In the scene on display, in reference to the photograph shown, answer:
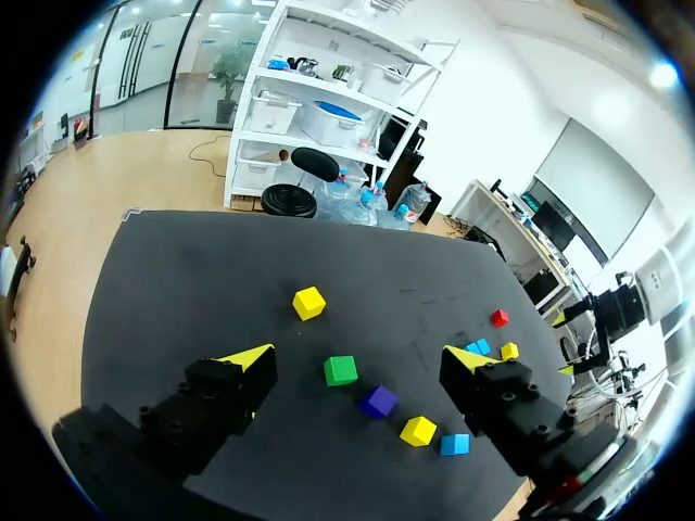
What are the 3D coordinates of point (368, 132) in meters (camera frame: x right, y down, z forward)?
(0.095, -1.161, 1.765)

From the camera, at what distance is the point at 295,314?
0.985 ft

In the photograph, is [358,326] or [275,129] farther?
[275,129]

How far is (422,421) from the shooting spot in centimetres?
22.8

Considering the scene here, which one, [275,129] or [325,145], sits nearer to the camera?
[275,129]

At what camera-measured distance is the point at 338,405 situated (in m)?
0.237

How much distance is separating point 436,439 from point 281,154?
1502 mm

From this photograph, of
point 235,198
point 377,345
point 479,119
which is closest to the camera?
point 377,345

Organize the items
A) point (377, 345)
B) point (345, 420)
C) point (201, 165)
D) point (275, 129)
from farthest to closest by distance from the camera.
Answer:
point (201, 165)
point (275, 129)
point (377, 345)
point (345, 420)

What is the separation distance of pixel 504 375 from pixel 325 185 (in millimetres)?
1458

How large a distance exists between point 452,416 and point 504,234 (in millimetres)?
3087

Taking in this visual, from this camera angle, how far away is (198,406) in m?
0.049

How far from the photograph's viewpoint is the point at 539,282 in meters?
1.736

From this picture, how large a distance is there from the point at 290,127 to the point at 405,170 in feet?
3.359

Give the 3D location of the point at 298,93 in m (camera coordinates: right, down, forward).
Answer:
(-0.440, -1.265, 1.295)

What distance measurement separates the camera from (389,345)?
0.328 metres

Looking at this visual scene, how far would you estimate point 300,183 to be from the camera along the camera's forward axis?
1.314 metres

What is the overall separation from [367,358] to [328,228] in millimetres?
270

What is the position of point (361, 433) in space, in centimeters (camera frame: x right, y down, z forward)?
(0.4, 20.1, 22.0)

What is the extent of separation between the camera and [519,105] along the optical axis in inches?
63.39

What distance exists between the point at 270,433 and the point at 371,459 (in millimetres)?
122

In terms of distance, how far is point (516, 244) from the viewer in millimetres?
2480

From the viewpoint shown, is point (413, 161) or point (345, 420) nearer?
point (345, 420)
